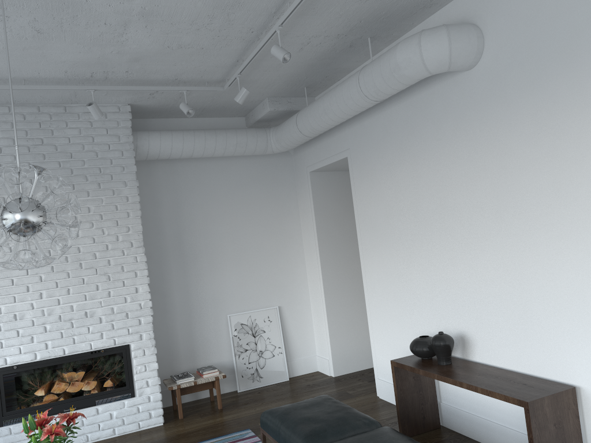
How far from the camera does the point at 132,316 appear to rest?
5.01 metres

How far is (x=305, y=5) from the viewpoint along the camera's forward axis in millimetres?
3450

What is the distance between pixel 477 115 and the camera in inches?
139

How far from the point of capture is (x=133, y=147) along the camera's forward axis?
16.9ft

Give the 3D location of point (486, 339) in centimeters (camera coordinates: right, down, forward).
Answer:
(137, 85, 367)

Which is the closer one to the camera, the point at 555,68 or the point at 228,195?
the point at 555,68

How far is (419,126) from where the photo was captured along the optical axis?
4123mm

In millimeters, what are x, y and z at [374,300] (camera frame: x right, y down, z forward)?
(773, 773, 5023)

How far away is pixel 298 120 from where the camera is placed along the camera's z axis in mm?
5184

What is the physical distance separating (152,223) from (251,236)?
1.17 metres

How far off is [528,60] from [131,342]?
4172mm

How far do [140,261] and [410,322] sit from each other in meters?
2.66

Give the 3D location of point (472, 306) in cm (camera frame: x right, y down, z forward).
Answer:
(130, 62, 376)

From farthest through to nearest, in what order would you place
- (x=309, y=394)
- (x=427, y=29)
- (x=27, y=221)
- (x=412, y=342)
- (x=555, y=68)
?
(x=309, y=394) > (x=412, y=342) > (x=427, y=29) > (x=555, y=68) > (x=27, y=221)

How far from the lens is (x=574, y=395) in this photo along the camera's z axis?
2.97m

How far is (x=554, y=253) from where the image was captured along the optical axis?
3.08 metres

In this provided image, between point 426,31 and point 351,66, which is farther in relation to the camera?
point 351,66

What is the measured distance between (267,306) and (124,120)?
8.80 feet

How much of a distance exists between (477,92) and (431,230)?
113 cm

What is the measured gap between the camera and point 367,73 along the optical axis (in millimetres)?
3957

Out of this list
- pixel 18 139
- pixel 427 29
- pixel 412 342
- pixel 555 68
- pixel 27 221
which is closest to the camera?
pixel 27 221

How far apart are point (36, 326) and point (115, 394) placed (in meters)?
0.98

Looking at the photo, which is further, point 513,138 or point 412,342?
point 412,342
